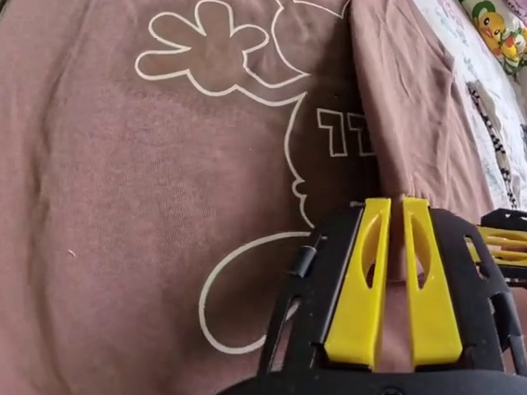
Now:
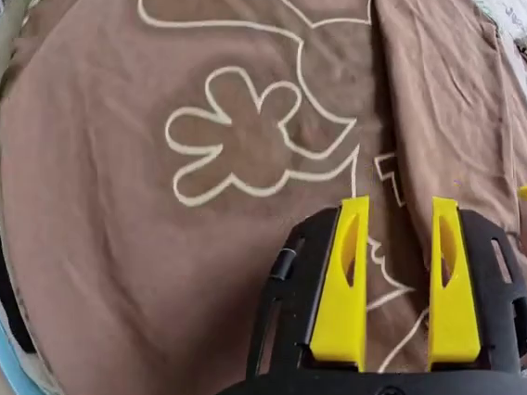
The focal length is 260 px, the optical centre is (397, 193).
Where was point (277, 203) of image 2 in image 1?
[217, 105]
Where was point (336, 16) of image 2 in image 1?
[315, 2]
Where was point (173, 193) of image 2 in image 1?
[133, 63]
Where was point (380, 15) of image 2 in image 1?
[352, 15]
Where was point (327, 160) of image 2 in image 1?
[273, 91]
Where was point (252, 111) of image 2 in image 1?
[225, 35]
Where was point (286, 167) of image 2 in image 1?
[236, 82]
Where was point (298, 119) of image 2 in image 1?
[260, 53]
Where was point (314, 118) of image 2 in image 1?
[273, 58]
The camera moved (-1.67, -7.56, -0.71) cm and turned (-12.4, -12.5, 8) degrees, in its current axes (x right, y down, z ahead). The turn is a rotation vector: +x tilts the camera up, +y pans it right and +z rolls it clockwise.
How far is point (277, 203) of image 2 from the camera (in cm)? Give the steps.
Match in image 1: (217, 105)
Lens distortion: too large to triangulate
Depth: about 14.8 cm
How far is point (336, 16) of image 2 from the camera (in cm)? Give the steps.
Match in image 1: (315, 2)
Lens distortion: too large to triangulate
Depth: about 19.9 cm
